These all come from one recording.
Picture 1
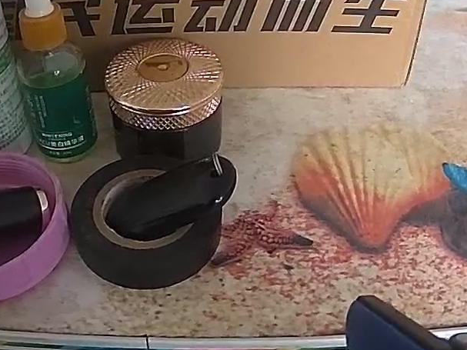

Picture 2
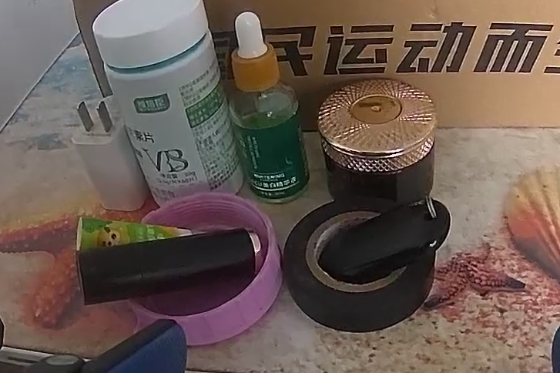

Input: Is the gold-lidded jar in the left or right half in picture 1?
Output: left
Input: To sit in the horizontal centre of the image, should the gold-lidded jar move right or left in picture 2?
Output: left
